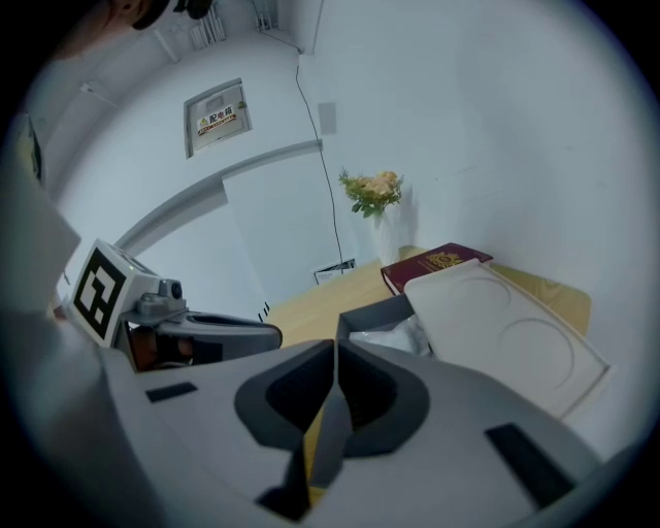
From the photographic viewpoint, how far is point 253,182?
0.82 m

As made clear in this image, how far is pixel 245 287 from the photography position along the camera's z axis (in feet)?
3.22

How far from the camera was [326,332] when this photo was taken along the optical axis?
0.32 meters

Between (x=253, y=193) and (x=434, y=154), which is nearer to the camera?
(x=434, y=154)

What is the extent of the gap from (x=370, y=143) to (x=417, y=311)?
70.8 cm

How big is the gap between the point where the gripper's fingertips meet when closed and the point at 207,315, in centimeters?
13.2

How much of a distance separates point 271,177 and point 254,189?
127 mm

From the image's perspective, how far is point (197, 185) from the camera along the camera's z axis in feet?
2.36

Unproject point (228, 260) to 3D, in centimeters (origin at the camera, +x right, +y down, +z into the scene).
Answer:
(-70.3, -1.4, 92.6)

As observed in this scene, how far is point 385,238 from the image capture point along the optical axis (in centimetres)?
45.9

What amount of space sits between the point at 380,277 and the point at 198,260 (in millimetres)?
1153

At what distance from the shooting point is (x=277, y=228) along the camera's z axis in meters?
0.91

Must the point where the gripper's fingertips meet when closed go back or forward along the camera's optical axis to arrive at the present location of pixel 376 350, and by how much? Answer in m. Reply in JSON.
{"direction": "back", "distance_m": 0.019}

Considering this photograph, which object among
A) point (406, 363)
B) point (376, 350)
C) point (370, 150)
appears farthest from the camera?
point (370, 150)

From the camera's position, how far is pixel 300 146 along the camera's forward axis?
2.717 feet

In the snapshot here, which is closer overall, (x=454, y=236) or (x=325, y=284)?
(x=454, y=236)

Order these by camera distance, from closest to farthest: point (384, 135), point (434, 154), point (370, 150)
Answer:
point (434, 154) → point (384, 135) → point (370, 150)

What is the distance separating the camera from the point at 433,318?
0.16 m

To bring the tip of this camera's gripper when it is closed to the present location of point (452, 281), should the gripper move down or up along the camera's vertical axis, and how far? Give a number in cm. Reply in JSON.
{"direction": "up", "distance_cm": 2.5}

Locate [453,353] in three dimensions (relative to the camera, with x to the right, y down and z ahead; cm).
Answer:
(11.4, 8.7, 11.4)

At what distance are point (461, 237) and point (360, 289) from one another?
31.8cm

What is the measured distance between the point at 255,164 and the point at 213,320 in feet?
3.30

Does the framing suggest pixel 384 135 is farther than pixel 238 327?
Yes

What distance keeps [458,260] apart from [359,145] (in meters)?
0.71

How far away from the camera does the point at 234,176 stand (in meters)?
0.79

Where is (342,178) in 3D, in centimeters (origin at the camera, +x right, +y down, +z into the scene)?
(2.7, -24.3, 41.9)

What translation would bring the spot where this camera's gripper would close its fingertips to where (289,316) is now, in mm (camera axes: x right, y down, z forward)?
(-126, 108, 337)
